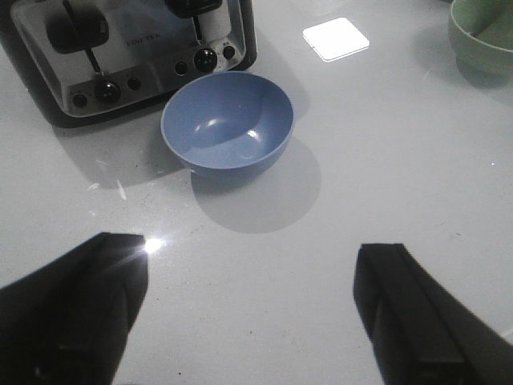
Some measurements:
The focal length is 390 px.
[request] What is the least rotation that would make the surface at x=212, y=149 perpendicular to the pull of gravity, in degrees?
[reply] Roughly 5 degrees
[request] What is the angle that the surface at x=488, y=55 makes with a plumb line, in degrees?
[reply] Roughly 15 degrees
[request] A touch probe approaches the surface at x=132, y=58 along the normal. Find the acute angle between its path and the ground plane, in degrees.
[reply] Roughly 1 degree
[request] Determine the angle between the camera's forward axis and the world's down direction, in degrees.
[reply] Roughly 34 degrees
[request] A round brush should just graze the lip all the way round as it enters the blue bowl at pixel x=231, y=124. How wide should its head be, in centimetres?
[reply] Roughly 12.8 centimeters
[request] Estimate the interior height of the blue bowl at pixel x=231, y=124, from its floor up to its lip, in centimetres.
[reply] Roughly 5.7 centimeters
